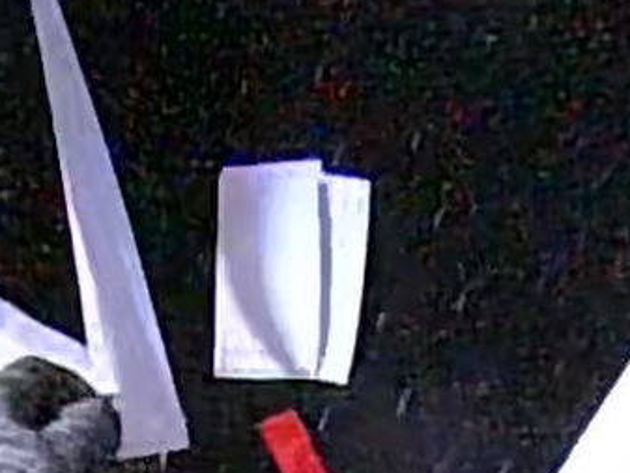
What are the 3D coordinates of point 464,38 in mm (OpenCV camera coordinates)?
(87, -119, 871)

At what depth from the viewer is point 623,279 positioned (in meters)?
0.965

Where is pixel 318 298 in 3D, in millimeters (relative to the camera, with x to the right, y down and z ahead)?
(1, 32, 732)

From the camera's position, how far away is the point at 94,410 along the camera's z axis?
1.965 ft

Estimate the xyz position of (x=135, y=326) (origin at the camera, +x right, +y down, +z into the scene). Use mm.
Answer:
(-85, 43, 667)

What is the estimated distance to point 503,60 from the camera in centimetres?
90.2

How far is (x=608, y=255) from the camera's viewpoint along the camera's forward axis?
3.150 feet

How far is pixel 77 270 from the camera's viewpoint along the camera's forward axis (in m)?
0.646

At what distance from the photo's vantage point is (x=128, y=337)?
26.06 inches

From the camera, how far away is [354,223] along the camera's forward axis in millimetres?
742

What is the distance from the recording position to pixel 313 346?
727 millimetres

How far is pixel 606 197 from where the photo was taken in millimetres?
954
